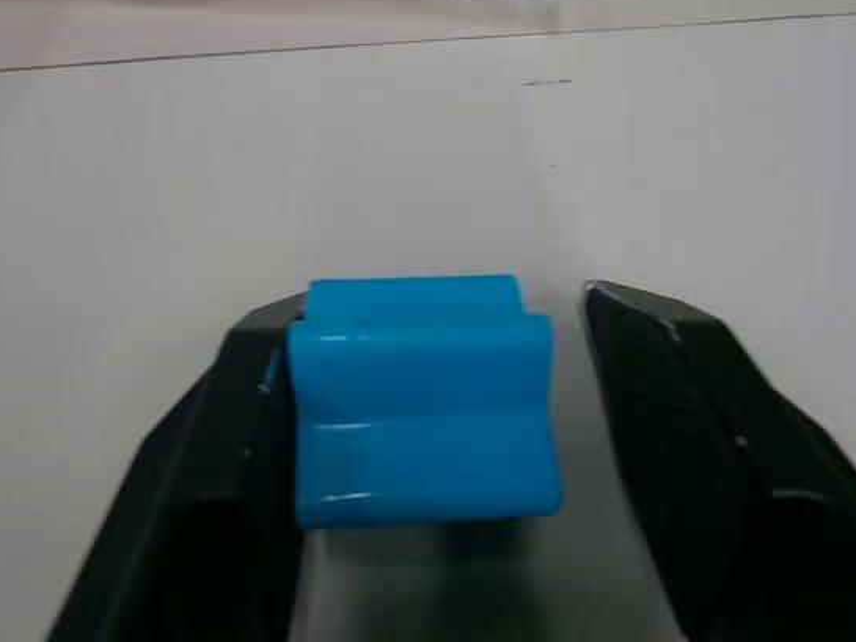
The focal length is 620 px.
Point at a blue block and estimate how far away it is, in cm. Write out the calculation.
Location: (421, 374)
Edges: (295, 406), (546, 393)
Span in pixels = √((546 - 295)² + (406 - 393)²) = 251 px
True span ≈ 3.1 cm
Distance = focal length · true span / span in pixels = 620 · 3.1 / 251 = 7.7 cm
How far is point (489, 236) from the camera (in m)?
0.119
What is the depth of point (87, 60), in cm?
16.6
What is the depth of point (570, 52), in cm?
16.2
